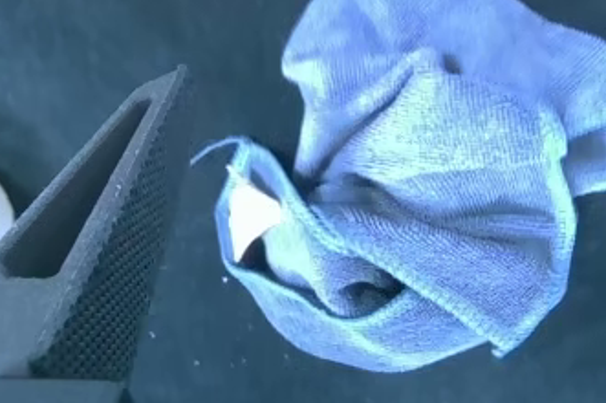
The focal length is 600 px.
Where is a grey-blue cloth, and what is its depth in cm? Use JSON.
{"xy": [467, 98], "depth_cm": 16.1}
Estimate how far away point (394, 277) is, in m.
0.179
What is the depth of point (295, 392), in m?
0.254
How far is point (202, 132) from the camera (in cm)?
22.1
